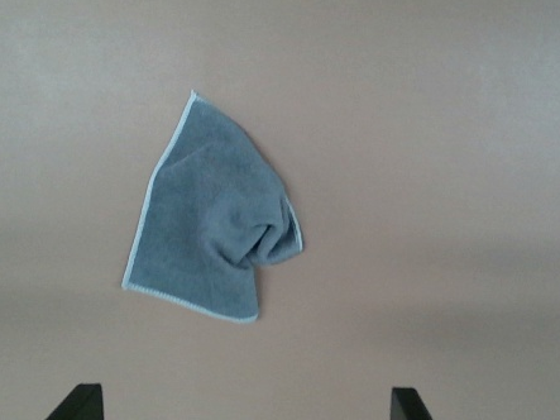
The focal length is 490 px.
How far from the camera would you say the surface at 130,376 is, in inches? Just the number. 22.5
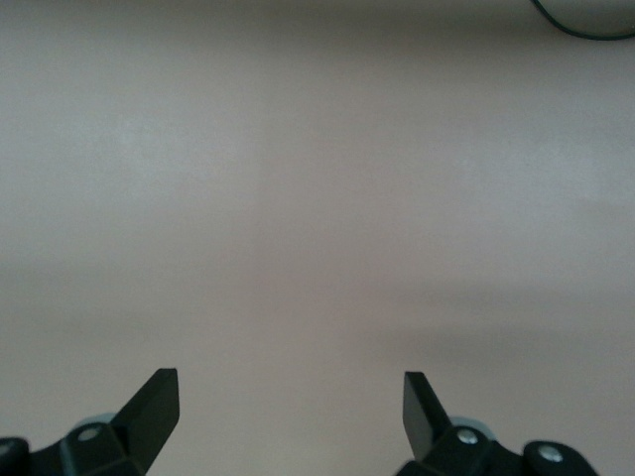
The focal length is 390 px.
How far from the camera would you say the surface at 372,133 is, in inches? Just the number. 21.4
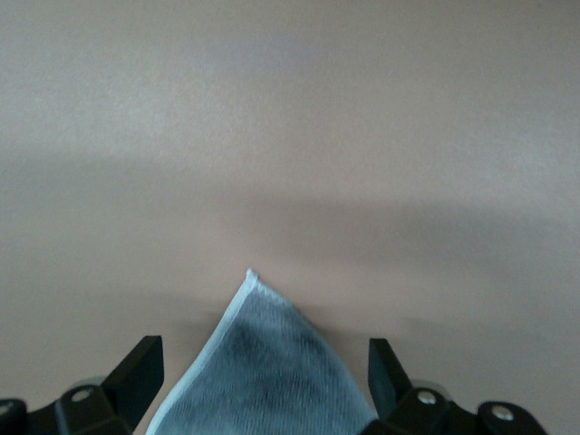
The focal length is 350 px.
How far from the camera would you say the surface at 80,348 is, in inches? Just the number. 7.5
